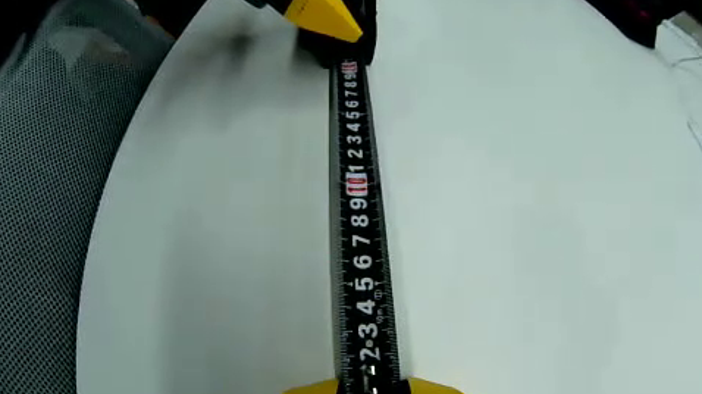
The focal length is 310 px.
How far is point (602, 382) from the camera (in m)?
0.118
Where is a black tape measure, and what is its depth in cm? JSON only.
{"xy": [367, 352], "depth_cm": 11.1}
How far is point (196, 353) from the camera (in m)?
0.132
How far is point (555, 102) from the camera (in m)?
0.193
